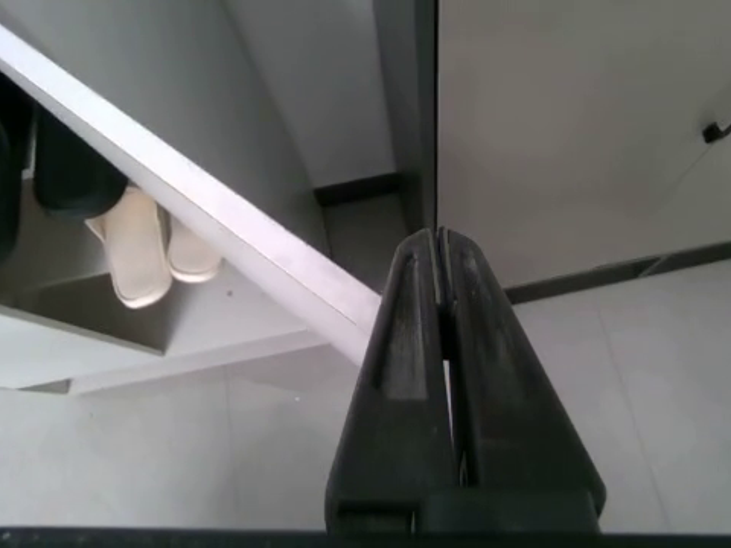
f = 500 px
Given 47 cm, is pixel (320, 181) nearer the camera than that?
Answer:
Nope.
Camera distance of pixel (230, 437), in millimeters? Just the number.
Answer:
1115
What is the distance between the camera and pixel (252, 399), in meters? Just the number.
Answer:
1.123
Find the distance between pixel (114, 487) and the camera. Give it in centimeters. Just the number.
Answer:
112.6
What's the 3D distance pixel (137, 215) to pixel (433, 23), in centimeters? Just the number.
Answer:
53.8
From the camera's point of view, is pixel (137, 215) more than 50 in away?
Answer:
Nope.
